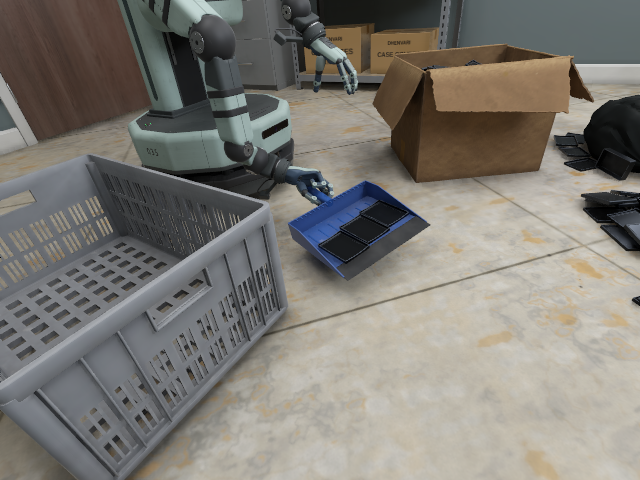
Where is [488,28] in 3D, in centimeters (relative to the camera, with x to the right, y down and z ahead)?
(102.9, -129.1, 212.2)

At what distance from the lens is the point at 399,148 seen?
4.273 ft

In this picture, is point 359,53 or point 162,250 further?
point 359,53

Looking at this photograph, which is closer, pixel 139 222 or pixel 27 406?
pixel 27 406

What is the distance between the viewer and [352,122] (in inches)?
68.77

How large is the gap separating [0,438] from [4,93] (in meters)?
1.876

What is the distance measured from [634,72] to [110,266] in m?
2.667

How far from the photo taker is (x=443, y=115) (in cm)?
102.4

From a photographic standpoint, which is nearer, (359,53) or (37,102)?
(37,102)

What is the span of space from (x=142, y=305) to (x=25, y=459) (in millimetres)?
339

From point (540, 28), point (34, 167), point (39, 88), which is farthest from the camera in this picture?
point (540, 28)

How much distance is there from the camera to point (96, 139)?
184.2 centimetres

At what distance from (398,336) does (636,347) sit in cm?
39.2

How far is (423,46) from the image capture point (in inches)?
79.64

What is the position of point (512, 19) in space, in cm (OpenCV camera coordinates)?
(113.3, -129.8, 204.6)

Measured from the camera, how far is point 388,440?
1.618 ft

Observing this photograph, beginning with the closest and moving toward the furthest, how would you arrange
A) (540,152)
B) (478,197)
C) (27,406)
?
(27,406)
(478,197)
(540,152)

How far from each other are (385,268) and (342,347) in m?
0.241

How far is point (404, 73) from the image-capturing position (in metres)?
1.101

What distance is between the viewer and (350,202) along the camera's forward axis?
90.7cm

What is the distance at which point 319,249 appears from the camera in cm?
78.7

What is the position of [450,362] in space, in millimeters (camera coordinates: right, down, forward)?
(221, 207, 588)

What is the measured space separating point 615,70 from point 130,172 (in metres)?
2.506
